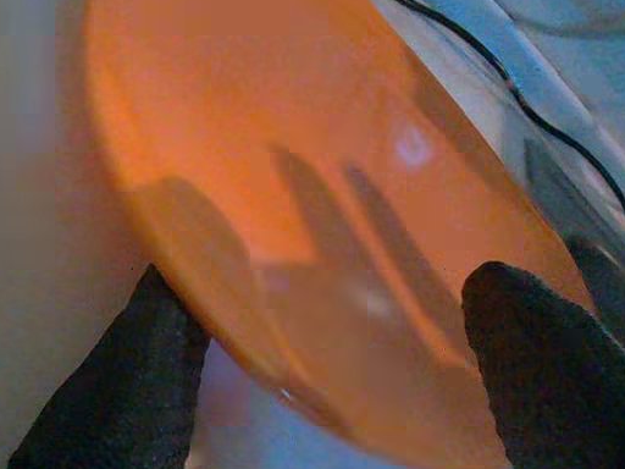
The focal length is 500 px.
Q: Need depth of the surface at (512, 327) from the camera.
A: 84 mm.
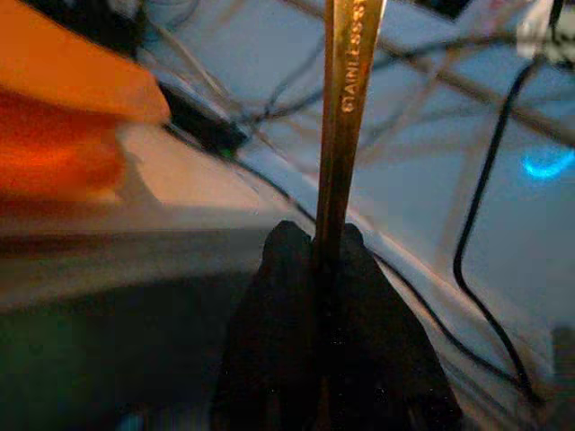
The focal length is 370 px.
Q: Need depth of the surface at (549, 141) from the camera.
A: 288 mm.
